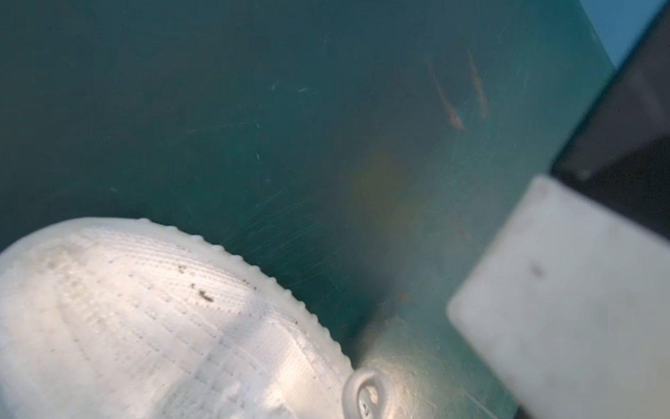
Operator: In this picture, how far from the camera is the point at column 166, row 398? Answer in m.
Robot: The estimated depth of the point at column 166, row 398 from the camera is 0.115 metres.
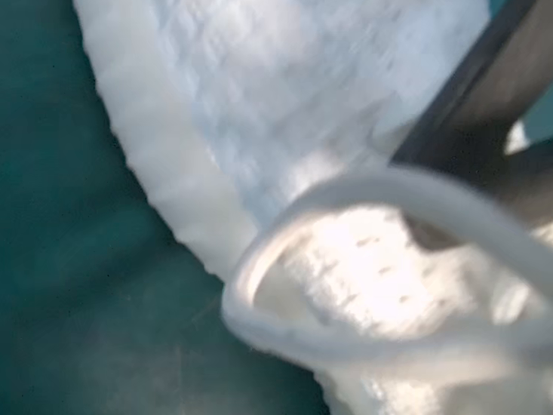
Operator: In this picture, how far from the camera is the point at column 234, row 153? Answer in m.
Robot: The estimated depth of the point at column 234, row 153 from the camera is 0.096 metres.
